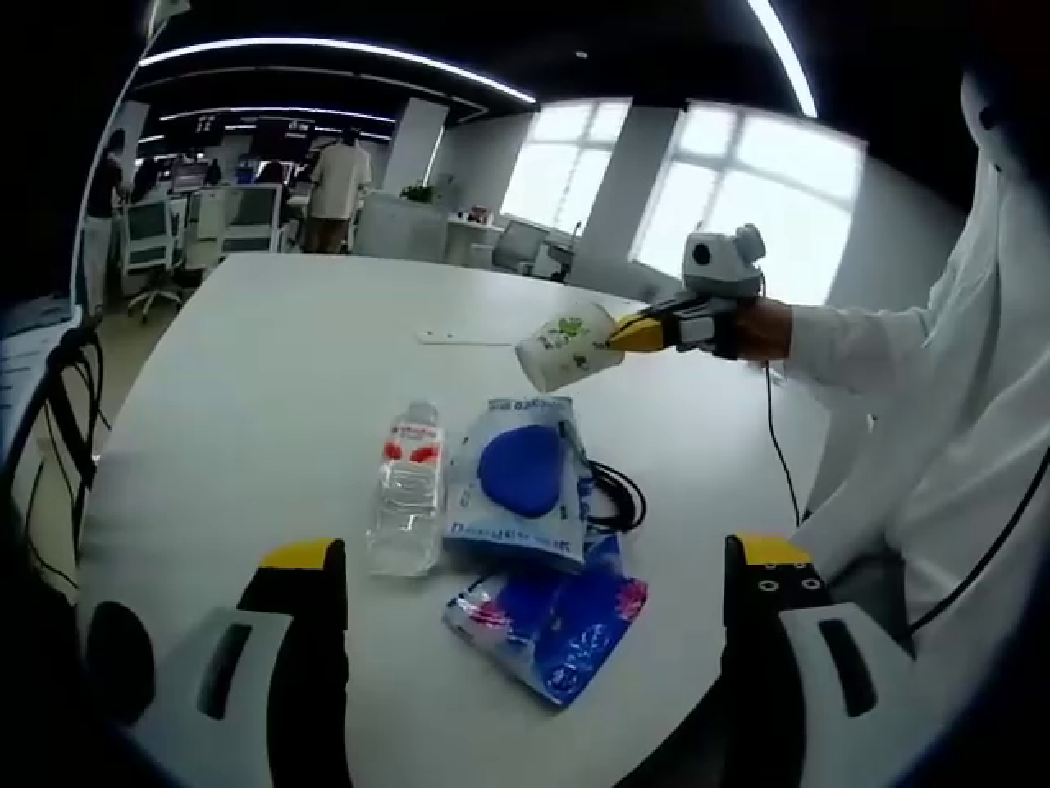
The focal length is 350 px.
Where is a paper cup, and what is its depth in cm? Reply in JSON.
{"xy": [566, 352], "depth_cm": 29.2}
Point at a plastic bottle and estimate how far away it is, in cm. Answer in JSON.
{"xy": [406, 532], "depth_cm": 20.0}
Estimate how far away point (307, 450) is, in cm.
26.8
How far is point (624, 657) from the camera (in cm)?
19.2
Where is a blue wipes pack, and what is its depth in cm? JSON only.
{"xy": [519, 471], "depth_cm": 30.2}
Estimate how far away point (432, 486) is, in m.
0.230
